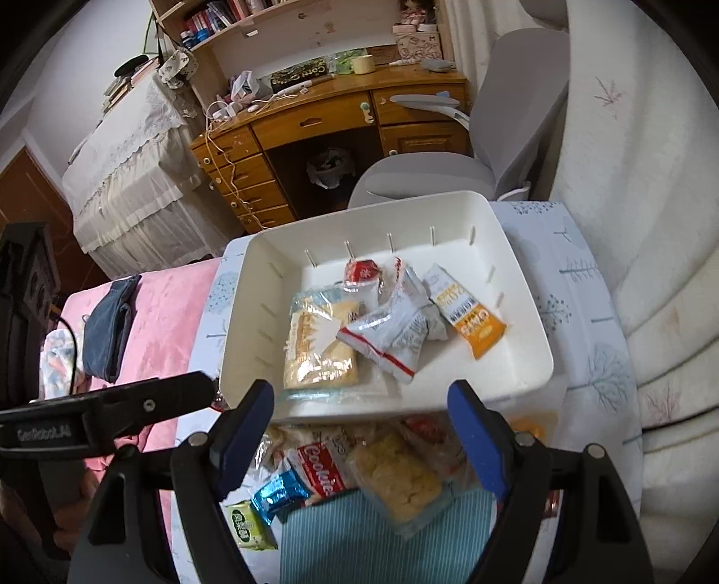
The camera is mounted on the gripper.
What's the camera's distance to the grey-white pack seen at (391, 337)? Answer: I'd estimate 276 millimeters.
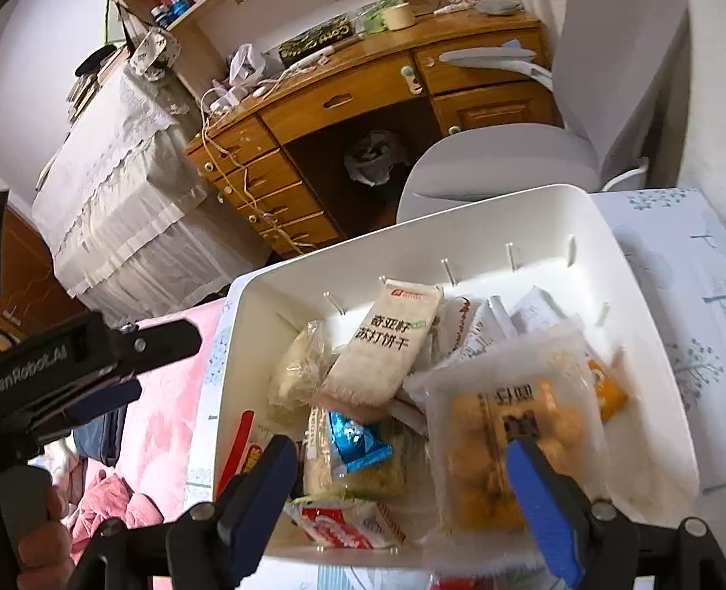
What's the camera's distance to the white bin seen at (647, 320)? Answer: I'd estimate 155 millimeters.
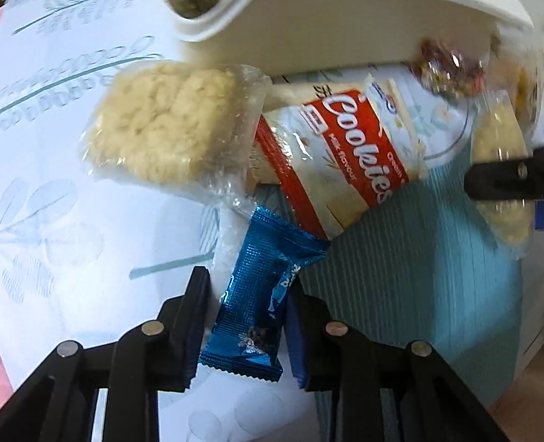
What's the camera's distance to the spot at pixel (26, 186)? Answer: I'd estimate 126 millimeters.
